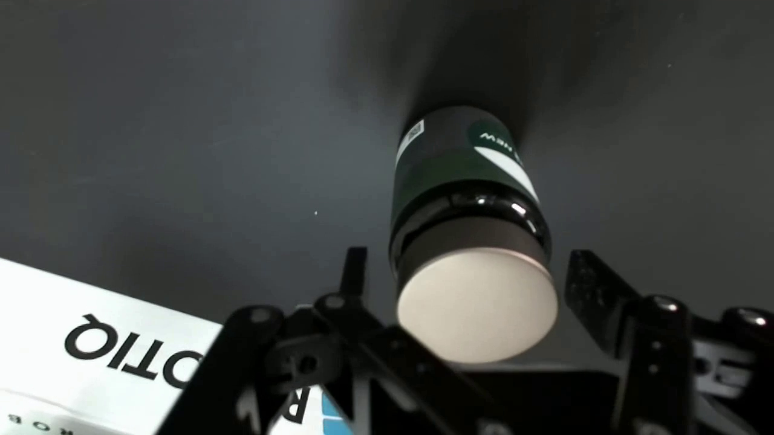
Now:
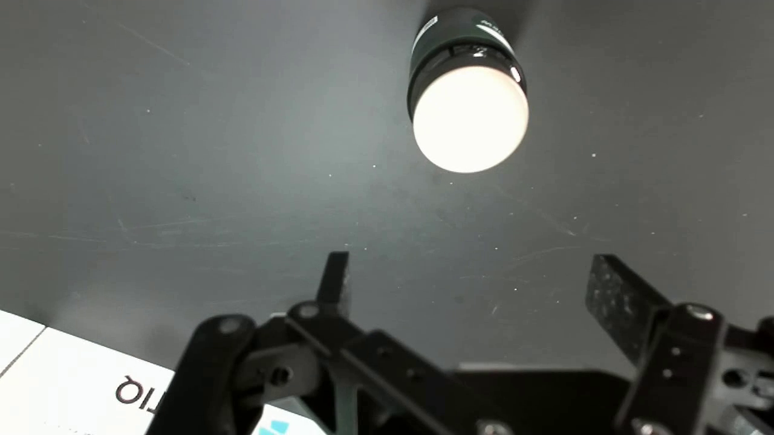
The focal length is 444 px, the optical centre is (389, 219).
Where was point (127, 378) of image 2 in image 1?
[88, 319]
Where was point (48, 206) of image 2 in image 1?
out of view
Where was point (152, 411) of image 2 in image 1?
[135, 373]
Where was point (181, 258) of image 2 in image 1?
[138, 31]
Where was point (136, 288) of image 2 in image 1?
[70, 128]
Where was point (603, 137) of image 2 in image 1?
out of view
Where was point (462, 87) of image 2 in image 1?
out of view
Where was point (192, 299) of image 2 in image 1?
[176, 140]
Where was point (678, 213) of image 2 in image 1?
out of view
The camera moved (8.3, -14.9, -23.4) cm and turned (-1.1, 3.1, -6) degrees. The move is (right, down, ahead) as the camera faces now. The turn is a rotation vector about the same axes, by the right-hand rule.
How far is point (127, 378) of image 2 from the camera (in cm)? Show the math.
In image 1: (88, 319)
Lens distortion: small
With the camera's turn undone = (88, 319) rotated by (1.1, -3.1, 6) degrees = (44, 280)
Disparity in y = 280 − 378 = -98 px
Pixels from centre = 280 − 219 = 61 px
Depth = (focal length × move down − pixels from centre × move ahead) ÷ disparity = (444 × (-14.9) − 61 × (-23.4)) ÷ (-98) = (-6615.6 − (-1427.4)) ÷ (-98) = -5188.2 ÷ (-98) = 52.9 cm
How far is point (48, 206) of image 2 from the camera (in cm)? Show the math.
In image 1: out of view, so can't triangulate
Depth by eye ≈ 41.6 cm
